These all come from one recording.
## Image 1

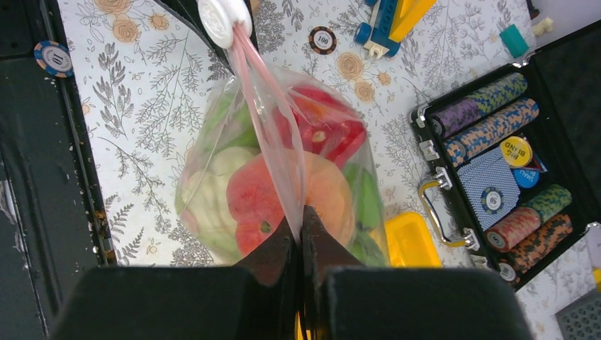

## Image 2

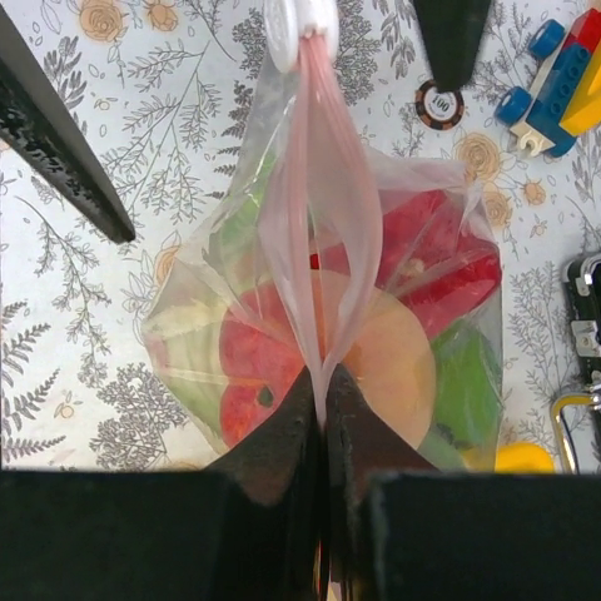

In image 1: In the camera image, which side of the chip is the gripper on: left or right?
Right
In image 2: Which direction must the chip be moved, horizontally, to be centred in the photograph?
Left
